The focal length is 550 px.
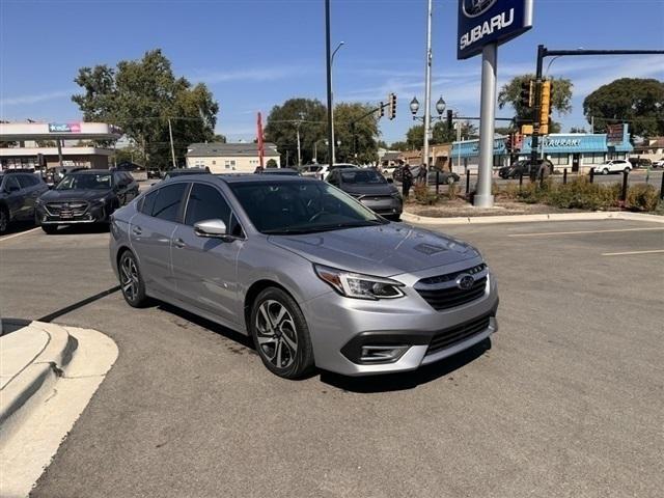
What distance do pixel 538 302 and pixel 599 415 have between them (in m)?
3.00

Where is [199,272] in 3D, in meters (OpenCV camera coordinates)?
(-1.21, 0.21, 5.05)

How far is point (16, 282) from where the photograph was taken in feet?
27.1

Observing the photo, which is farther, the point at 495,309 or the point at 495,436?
the point at 495,309

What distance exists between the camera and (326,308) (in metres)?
3.78

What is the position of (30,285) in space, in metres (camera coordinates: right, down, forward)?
(-4.36, 0.53, 7.99)

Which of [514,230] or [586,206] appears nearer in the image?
[514,230]

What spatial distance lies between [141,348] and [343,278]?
7.85ft

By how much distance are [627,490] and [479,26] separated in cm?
1806

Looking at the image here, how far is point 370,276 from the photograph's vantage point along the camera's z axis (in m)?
3.76

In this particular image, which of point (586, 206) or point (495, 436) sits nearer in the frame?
point (495, 436)

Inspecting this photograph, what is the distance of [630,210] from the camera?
1722 cm

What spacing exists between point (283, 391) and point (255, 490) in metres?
1.18

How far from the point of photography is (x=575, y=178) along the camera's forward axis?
19.2m

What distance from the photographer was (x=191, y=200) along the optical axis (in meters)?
5.55

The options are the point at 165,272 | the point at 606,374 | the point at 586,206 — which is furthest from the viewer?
the point at 586,206

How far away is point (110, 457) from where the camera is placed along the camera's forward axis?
3.28 m

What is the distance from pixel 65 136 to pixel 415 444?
162 feet

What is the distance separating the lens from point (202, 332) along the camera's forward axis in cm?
549

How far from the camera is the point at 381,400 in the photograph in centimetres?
391

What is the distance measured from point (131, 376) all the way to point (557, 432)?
3213 millimetres

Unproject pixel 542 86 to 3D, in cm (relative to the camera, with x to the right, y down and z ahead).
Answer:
(811, -626, 2133)

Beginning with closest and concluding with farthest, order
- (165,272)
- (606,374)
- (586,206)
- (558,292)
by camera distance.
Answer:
(606,374), (165,272), (558,292), (586,206)
